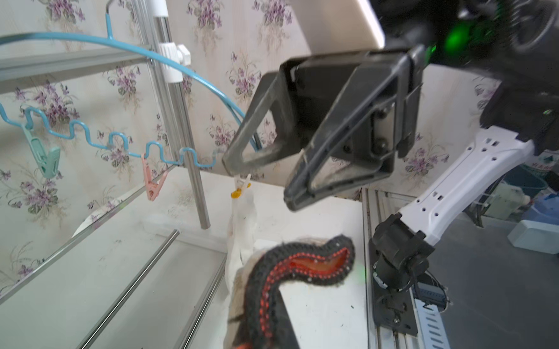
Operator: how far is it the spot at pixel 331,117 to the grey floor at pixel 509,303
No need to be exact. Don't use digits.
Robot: sixty centimetres
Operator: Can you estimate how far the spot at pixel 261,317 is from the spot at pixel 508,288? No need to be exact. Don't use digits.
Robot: sixty-five centimetres
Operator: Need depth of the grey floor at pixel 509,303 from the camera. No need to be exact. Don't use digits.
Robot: forty-five centimetres
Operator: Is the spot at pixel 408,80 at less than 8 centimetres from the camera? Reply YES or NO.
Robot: NO
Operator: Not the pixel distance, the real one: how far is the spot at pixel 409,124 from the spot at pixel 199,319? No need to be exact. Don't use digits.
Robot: forty-five centimetres
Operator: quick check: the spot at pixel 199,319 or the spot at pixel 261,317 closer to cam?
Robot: the spot at pixel 261,317
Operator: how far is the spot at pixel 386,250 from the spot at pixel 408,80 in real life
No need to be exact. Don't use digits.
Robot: thirty-four centimetres
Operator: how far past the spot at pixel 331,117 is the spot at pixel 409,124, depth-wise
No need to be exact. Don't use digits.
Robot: three centimetres
